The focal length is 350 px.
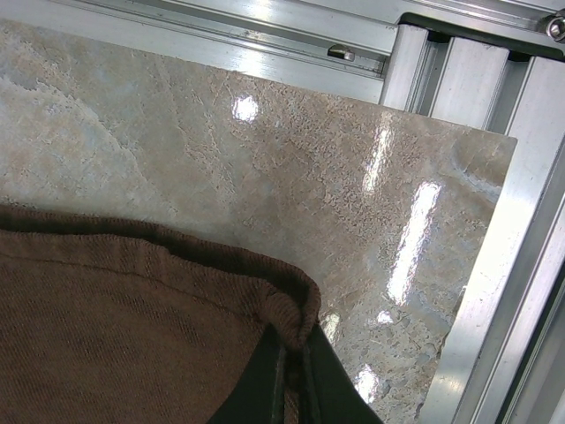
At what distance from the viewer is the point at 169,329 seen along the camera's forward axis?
0.121 meters

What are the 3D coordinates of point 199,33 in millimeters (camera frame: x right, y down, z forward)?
(-28, -57, 110)

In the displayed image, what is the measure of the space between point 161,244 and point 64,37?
0.073 metres

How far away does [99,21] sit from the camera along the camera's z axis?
110 millimetres

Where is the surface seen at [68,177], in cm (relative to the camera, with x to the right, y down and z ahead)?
(-7.5, -1.2, 11.8)

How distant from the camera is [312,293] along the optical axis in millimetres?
112

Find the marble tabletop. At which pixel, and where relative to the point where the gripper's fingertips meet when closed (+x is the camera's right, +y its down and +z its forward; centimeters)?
[221,168], offset (-2.4, -5.0, 2.1)

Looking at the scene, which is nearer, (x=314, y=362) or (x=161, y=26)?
(x=314, y=362)

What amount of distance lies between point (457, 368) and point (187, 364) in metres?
0.112

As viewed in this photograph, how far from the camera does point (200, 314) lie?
0.389 ft

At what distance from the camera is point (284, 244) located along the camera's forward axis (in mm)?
121

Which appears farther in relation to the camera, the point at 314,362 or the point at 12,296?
the point at 12,296

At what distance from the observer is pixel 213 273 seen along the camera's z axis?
4.40 inches

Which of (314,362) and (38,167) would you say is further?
(38,167)

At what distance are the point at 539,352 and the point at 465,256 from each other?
0.070m

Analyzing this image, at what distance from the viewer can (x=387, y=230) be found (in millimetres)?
119

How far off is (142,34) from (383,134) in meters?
0.084

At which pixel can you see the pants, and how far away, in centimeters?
(132,327), 12.1 centimeters

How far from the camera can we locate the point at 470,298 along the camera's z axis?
140 millimetres
